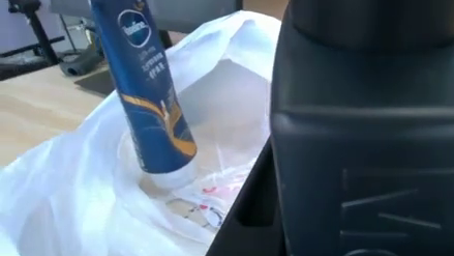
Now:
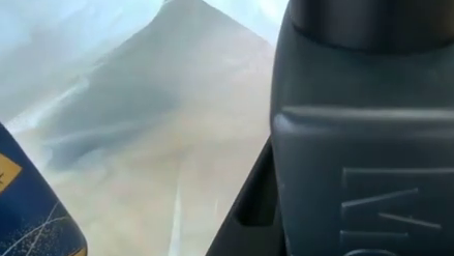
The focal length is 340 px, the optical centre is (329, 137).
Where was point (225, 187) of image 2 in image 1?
[239, 134]
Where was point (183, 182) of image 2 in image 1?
[221, 135]
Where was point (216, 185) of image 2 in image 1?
[235, 134]
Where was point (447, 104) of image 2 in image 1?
on the gripper
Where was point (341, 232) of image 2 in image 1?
on the gripper
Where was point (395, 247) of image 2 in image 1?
on the gripper
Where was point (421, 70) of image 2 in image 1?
on the gripper
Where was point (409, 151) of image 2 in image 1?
on the gripper
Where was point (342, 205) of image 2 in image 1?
on the gripper
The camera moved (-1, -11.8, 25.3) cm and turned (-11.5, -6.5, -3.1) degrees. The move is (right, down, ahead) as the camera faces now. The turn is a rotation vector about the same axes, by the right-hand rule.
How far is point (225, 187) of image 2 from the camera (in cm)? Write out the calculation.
In image 1: (239, 134)
Lens distortion: small
Corrected for the turn = (239, 134) rotated by (11.5, 6.5, 3.1) degrees = (280, 62)
Disparity in y = 62 - 187 = -125 px
Pixels from centre = 62 - 137 = -75 px
Depth = (focal length * move down - pixels from centre * move ahead) / disparity = (340 * (-11.8) - (-75) * 25.3) / (-125) = (-4012 - (-1897.5)) / (-125) = -2114.5 / (-125) = 16.9 cm
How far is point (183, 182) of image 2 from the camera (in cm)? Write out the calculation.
In image 1: (221, 135)
Lens distortion: small
Corrected for the turn = (221, 135) rotated by (11.5, 6.5, 3.1) degrees = (262, 62)
Disparity in y = 62 - 182 = -120 px
Pixels from centre = 62 - 137 = -75 px
Depth = (focal length * move down - pixels from centre * move ahead) / disparity = (340 * (-11.8) - (-75) * 25.3) / (-120) = (-4012 - (-1897.5)) / (-120) = -2114.5 / (-120) = 17.6 cm
